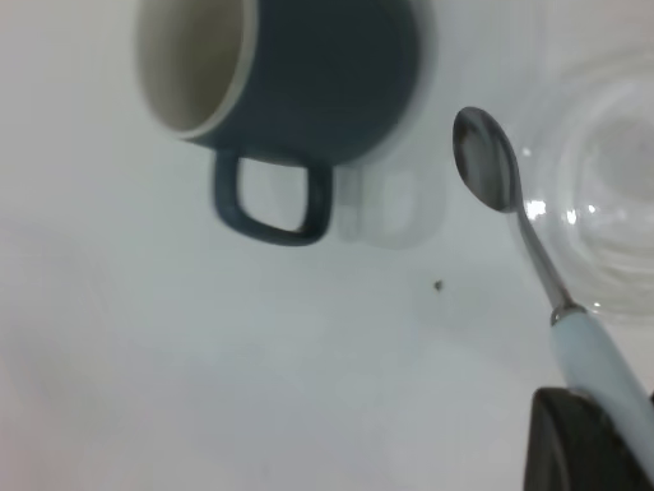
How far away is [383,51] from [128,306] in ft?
0.861

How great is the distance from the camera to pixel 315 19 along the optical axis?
10.62 inches

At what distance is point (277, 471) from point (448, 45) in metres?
0.221

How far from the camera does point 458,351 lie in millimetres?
310

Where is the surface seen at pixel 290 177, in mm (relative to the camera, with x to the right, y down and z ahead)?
(-18, -33, 377)

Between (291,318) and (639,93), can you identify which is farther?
(291,318)

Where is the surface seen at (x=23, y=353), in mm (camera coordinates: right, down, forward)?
(-230, 82, 590)

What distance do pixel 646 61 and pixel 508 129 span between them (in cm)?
5.4

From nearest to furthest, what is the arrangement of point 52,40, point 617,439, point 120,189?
point 617,439 < point 120,189 < point 52,40

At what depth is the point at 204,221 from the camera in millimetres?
425

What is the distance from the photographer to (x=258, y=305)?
39.5 cm

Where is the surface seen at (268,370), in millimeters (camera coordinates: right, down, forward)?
(-30, 63, 391)

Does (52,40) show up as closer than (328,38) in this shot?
No

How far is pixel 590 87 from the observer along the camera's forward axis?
0.267 metres

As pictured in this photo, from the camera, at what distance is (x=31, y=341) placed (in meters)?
0.580

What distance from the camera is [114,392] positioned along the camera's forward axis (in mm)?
497

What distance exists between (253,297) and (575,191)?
0.182 meters

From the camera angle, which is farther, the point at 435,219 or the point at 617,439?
the point at 435,219

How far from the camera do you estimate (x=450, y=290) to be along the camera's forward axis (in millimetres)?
312

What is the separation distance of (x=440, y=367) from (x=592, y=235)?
0.276 ft

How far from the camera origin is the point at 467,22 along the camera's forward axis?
0.988ft

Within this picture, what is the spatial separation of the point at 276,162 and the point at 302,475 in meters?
0.156

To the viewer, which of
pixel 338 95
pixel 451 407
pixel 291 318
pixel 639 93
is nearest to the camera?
pixel 639 93
